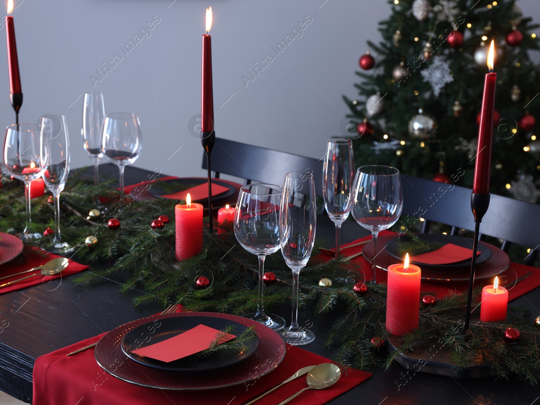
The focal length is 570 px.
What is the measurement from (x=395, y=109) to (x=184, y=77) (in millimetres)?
1462

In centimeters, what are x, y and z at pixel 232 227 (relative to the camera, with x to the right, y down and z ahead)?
(-8, 5, 117)

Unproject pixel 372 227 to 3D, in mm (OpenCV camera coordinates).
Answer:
(179, 43, 1004)

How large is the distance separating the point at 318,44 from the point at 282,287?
2.46m

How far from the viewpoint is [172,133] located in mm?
3613

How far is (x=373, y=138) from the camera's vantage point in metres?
2.73

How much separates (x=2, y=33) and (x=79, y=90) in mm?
599

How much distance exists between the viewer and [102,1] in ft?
11.6

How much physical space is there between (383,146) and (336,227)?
162 cm

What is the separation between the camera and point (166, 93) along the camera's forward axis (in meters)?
3.56

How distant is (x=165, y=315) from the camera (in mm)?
841

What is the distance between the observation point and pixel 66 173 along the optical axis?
122 cm

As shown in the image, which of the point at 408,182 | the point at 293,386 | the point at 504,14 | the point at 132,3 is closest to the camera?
the point at 293,386

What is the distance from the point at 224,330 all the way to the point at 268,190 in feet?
0.70

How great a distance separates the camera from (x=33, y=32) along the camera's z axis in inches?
144

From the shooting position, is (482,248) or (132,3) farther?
(132,3)

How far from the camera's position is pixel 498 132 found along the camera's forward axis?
2.44 metres

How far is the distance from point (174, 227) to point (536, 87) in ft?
6.31

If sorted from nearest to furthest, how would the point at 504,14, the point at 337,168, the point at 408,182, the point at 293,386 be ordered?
the point at 293,386
the point at 337,168
the point at 408,182
the point at 504,14

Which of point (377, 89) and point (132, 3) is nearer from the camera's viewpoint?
point (377, 89)

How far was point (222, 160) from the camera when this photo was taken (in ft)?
6.65

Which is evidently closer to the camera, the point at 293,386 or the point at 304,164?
the point at 293,386

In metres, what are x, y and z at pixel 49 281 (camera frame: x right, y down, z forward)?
(-0.40, 0.14, 1.05)
